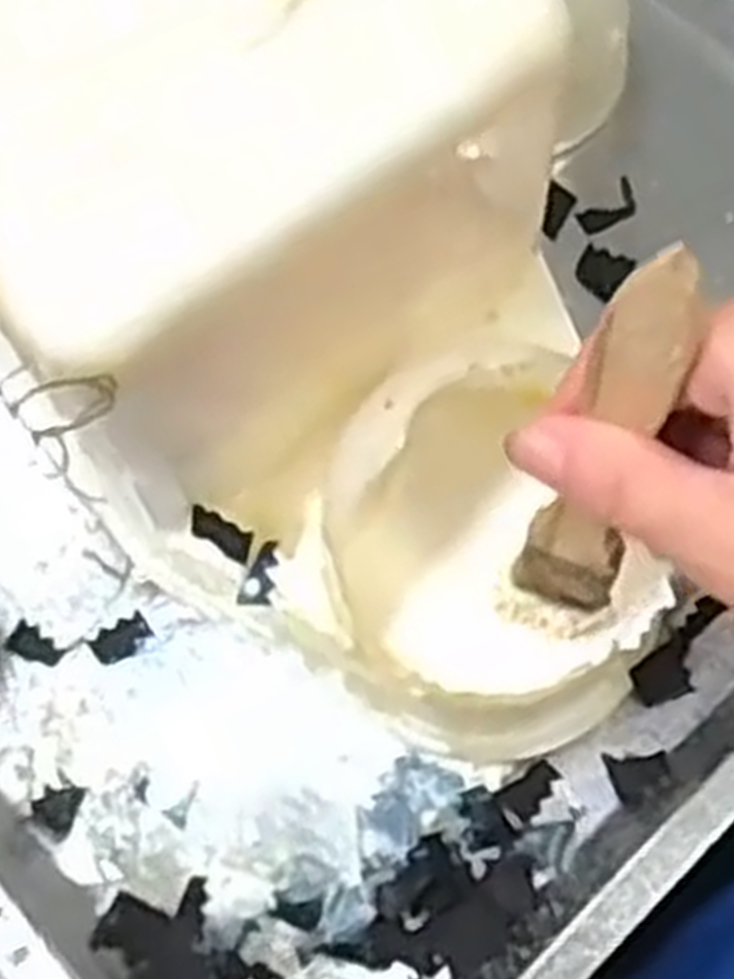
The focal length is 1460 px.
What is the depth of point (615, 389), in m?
0.302
